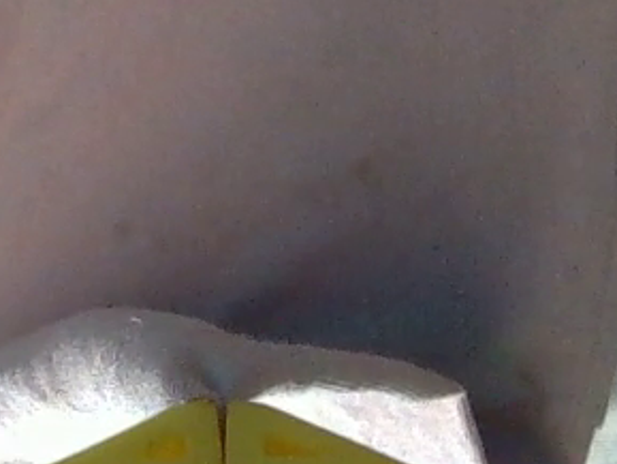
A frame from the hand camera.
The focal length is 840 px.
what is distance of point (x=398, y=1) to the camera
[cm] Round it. Roughly 21 cm.
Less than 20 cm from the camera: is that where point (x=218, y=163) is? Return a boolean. False
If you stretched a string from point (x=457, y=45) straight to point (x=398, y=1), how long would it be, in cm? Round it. Roughly 2 cm.
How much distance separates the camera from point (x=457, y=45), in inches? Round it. Roughly 8 in.
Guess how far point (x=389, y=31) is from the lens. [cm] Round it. Roughly 22 cm.
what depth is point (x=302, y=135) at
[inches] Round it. Roughly 9 in.
